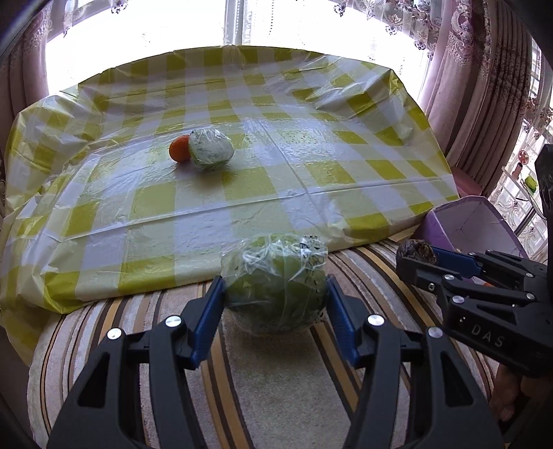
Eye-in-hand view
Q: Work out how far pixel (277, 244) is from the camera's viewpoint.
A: Approximately 108 mm
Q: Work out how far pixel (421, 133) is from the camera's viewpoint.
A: Approximately 354 mm
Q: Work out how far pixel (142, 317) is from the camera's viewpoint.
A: Approximately 125 mm
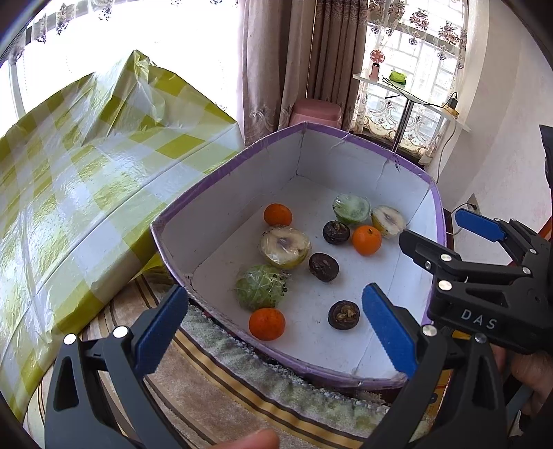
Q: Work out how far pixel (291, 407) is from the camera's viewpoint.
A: Approximately 90 mm
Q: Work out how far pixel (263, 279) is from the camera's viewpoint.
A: Approximately 232 mm
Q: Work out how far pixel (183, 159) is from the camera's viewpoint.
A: Approximately 231 mm
